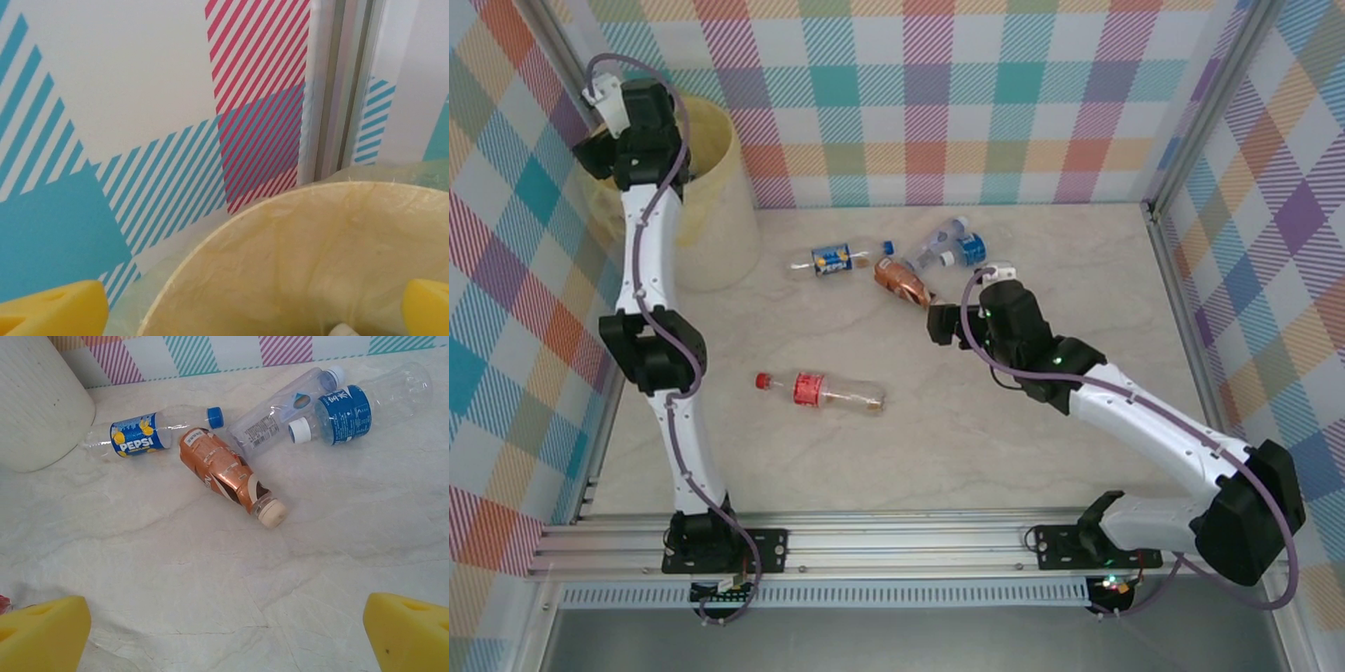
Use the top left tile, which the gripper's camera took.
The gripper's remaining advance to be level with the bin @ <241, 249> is 9.1 cm.
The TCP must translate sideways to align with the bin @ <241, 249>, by 0.7 cm left.
